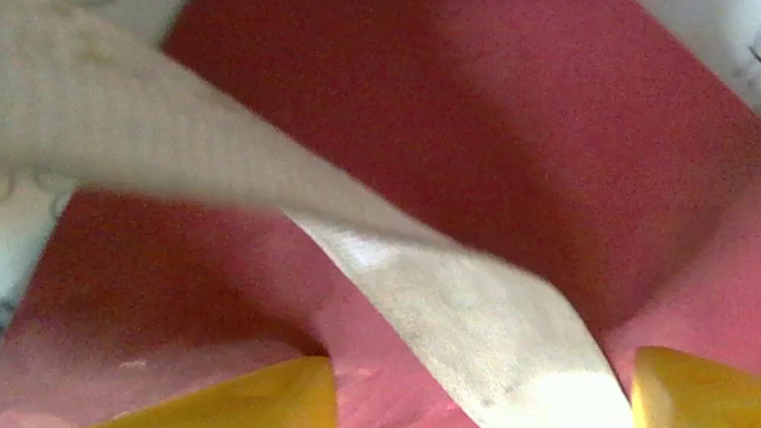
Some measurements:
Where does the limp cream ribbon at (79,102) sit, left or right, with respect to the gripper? left
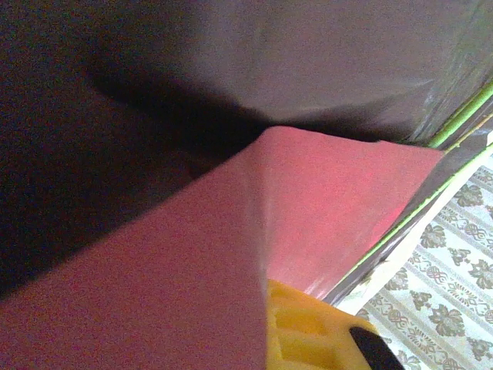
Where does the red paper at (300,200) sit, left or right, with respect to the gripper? right
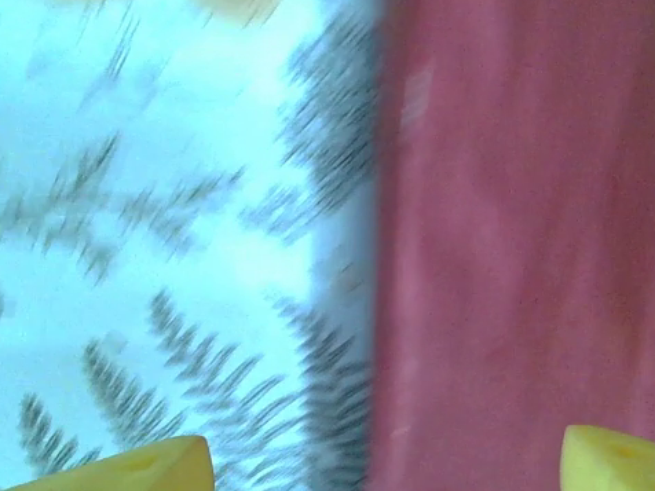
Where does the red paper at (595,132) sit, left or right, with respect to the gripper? right
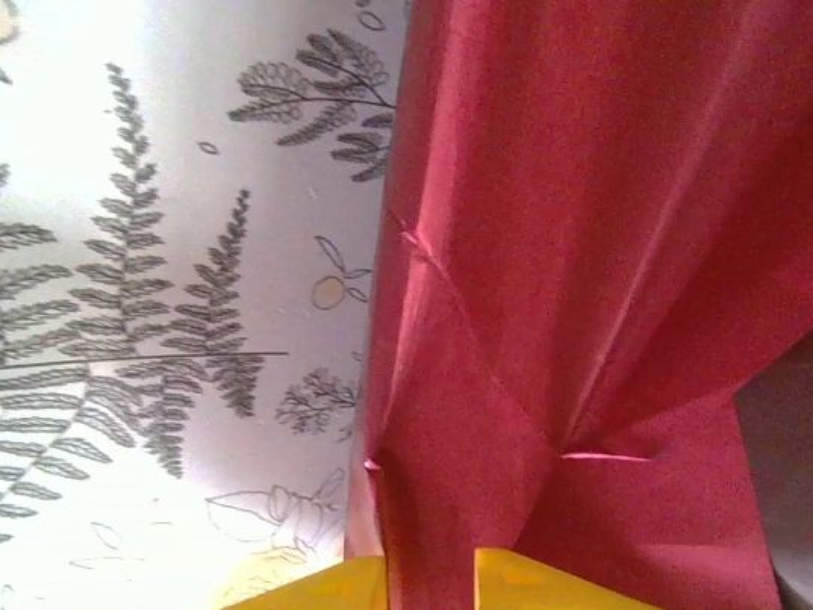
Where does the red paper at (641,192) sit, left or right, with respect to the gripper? right
